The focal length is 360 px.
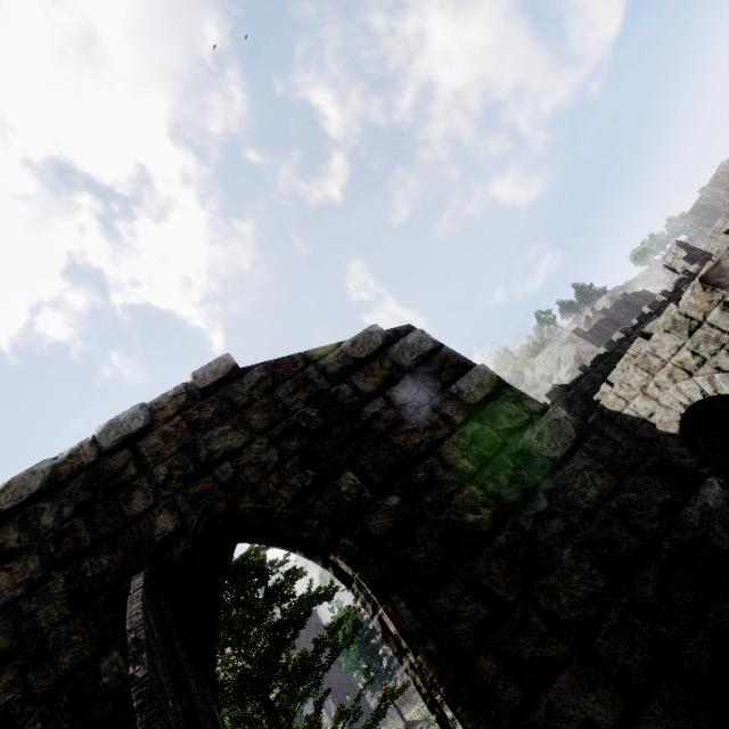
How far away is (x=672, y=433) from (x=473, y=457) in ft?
25.5

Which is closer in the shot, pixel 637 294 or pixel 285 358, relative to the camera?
pixel 285 358

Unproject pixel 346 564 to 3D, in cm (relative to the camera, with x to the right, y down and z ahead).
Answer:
(-16, 185, 338)

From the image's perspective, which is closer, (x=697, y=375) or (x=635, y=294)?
(x=697, y=375)

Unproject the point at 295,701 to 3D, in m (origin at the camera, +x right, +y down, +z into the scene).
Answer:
(-1.54, 7.53, 8.16)

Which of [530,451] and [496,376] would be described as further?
[496,376]

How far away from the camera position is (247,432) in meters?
4.30

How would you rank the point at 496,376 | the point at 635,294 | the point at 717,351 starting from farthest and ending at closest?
the point at 635,294 > the point at 717,351 > the point at 496,376

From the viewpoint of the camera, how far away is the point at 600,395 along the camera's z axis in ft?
33.1

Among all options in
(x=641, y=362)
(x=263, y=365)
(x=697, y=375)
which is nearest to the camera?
(x=263, y=365)

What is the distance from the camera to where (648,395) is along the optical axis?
866 cm

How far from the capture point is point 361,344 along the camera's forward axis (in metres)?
4.88

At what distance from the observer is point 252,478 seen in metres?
3.95

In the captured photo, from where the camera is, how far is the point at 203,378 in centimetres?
477

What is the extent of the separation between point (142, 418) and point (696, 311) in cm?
945

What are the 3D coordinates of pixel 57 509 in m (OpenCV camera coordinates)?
(-3.34, 1.58, 3.97)

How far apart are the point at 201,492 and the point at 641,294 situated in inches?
2069

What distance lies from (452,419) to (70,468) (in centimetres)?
448

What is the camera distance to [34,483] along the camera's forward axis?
4137mm

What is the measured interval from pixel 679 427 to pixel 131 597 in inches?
417

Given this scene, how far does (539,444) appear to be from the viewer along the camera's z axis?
383 centimetres

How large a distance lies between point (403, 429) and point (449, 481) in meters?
0.73

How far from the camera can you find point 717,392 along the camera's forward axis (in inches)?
287
